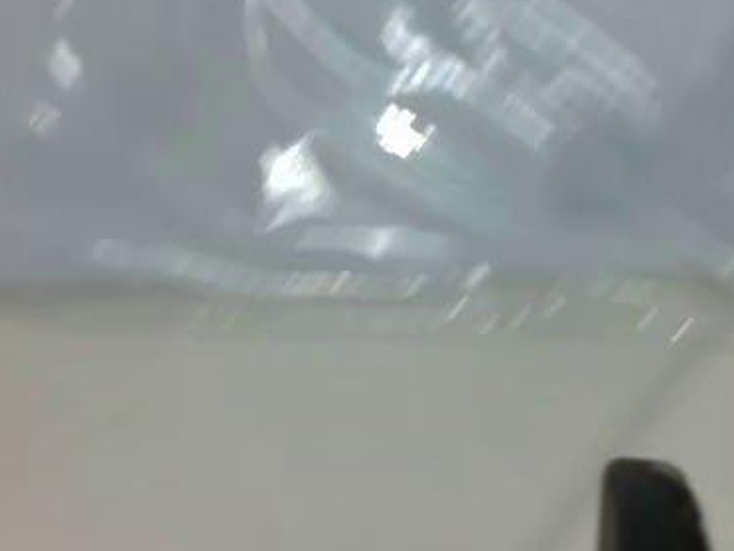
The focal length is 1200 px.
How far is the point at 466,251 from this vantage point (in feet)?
0.689

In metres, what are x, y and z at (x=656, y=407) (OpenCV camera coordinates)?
(0.051, 0.023, 0.213)

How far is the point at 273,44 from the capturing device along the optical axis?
7.96 inches

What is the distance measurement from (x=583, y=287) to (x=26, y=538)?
0.475 feet

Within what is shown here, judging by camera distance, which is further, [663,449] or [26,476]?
[26,476]

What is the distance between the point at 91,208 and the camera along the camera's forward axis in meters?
0.229

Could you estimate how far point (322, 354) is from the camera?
0.229m

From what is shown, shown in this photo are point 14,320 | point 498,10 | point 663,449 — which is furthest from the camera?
point 14,320

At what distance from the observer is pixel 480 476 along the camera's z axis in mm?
232

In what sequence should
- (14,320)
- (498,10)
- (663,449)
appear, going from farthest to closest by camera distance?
(14,320) → (663,449) → (498,10)

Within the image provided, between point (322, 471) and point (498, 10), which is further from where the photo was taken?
point (322, 471)

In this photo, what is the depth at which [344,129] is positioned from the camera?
206 millimetres

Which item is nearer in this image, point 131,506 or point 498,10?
point 498,10

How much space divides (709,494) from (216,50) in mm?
118

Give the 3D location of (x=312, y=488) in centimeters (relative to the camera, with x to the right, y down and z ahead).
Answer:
(-1.1, 4.3, 24.5)

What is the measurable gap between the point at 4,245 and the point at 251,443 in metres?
0.063

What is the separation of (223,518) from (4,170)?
0.278 feet

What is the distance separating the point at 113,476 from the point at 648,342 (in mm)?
119

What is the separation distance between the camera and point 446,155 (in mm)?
202

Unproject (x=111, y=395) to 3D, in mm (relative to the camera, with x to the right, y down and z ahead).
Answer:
(-52, 25, 250)

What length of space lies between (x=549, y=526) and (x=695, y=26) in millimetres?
102

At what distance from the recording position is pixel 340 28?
0.197 metres

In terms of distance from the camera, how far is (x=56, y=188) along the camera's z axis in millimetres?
230
